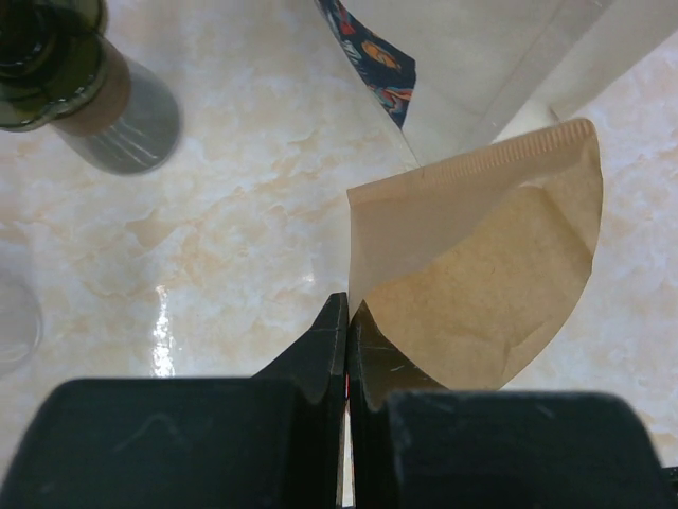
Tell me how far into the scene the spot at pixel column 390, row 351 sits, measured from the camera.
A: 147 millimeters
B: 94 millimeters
B

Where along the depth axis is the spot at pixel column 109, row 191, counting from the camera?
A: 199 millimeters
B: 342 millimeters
B

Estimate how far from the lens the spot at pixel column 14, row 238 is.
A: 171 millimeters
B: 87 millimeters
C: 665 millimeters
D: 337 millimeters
D

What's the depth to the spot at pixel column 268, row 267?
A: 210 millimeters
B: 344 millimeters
B

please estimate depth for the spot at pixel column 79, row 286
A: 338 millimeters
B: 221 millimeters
A

